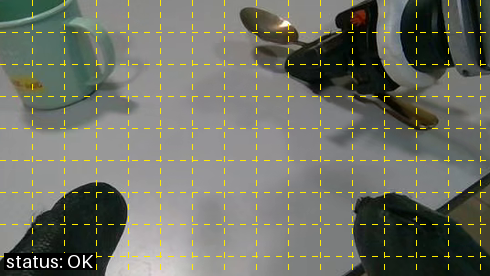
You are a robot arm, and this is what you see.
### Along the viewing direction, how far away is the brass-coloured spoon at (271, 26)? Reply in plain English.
Looking through the camera, the brass-coloured spoon at (271, 26) is about 33.5cm away.

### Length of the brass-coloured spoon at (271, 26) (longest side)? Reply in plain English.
The maximum extent of the brass-coloured spoon at (271, 26) is roughly 5.9cm.

